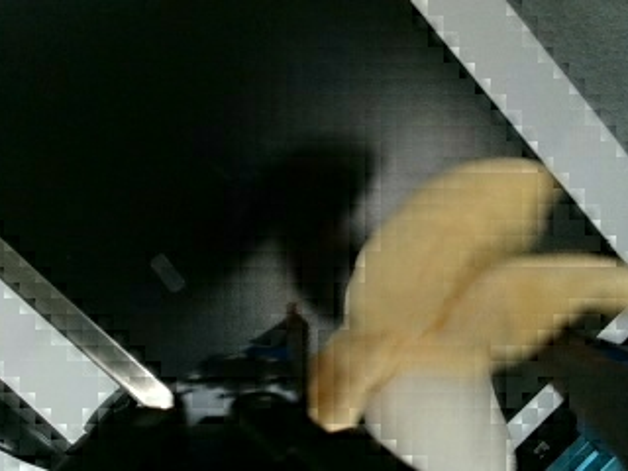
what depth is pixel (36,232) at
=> About 263 millimetres.
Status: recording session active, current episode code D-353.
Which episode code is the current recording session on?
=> The current episode code is D-353.
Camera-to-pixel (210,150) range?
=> About 274 millimetres.
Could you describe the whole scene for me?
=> A large dark surface with pale grey strips along its edges fills most of the view. On the right is a blurry tan, two-lobed shape with a whitish part below it, and a soft shadow lies on the surface beside it. Dark machinery runs along the bottom, and a shiny metallic strip is at the lower left.
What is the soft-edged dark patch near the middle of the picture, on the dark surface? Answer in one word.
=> Shadow
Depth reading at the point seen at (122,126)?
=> About 266 millimetres.
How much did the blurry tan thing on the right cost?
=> I can't tell what it cost from a photo.
